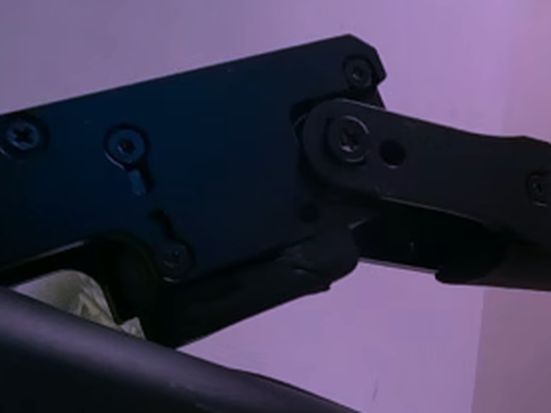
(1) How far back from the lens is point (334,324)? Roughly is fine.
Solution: 38cm or so.
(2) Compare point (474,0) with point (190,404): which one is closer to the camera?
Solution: Point (190,404) is closest.
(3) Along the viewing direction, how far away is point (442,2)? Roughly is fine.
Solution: Point (442,2) sits about 47cm away.
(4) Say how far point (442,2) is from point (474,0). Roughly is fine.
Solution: roughly 6cm
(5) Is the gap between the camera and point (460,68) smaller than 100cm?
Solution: Yes
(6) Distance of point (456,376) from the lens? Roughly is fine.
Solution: The depth is 51cm.
